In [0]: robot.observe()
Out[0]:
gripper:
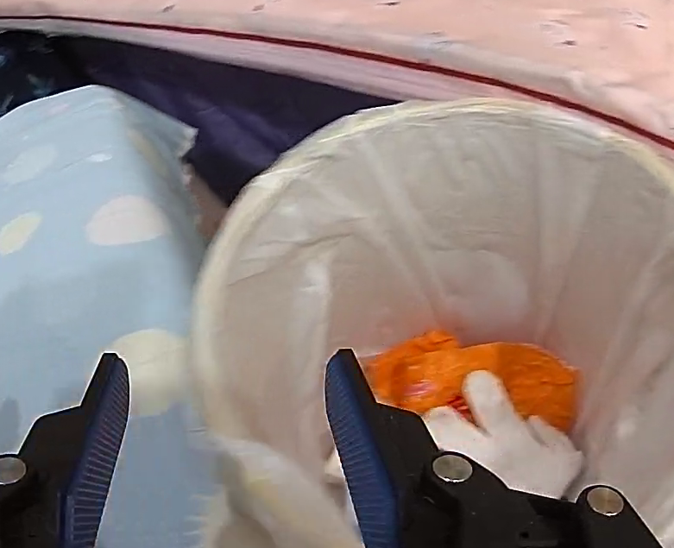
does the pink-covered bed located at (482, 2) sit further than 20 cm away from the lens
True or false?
True.

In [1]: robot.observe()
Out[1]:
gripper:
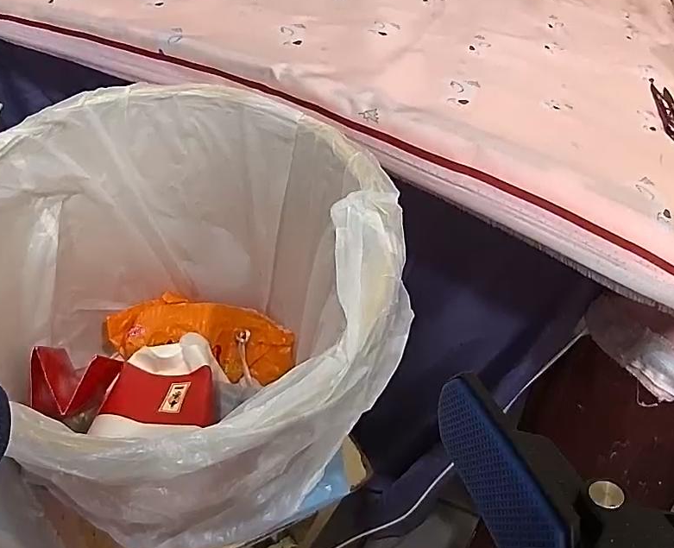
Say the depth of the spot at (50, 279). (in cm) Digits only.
33.4

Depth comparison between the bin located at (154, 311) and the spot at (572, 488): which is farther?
bin located at (154, 311)

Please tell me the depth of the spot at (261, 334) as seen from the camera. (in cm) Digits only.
41.1

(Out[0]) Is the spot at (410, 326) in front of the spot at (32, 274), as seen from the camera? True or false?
False.

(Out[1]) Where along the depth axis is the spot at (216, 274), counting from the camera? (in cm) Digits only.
41.9

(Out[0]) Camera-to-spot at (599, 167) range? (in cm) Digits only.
26.5

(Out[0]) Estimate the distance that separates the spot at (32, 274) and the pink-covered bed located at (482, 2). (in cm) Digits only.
33.9

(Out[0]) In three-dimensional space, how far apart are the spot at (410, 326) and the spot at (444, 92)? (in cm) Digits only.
17.3

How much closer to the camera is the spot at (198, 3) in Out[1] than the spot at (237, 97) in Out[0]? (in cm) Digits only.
28.0

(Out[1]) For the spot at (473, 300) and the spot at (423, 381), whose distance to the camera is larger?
spot at (423, 381)

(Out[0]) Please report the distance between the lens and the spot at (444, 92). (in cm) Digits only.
30.4

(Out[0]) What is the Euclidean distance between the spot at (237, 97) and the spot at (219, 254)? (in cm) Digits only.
48.1

